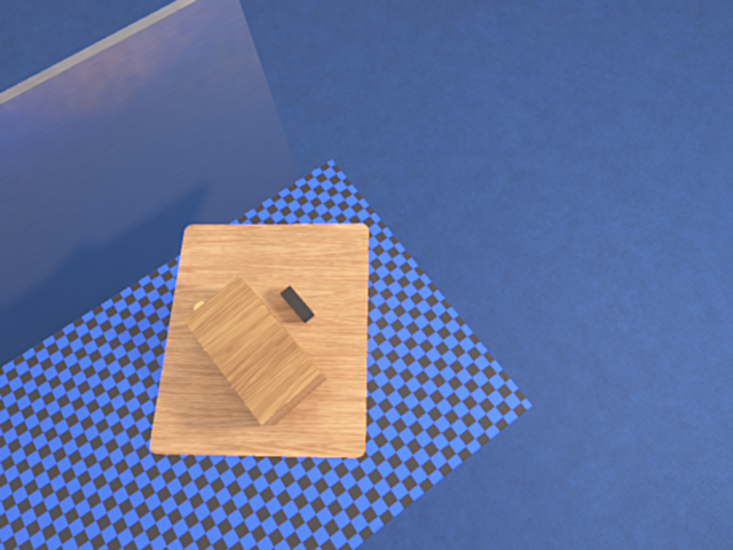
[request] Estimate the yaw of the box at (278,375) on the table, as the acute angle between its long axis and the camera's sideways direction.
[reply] 49 degrees
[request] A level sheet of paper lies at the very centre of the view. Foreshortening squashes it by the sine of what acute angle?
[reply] 71 degrees
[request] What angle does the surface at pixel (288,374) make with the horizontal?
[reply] 0 degrees
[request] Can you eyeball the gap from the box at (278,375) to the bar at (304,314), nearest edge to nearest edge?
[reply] 29 millimeters
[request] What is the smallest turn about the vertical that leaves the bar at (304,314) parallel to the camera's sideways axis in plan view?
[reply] 49 degrees
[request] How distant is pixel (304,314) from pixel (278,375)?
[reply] 119 millimeters
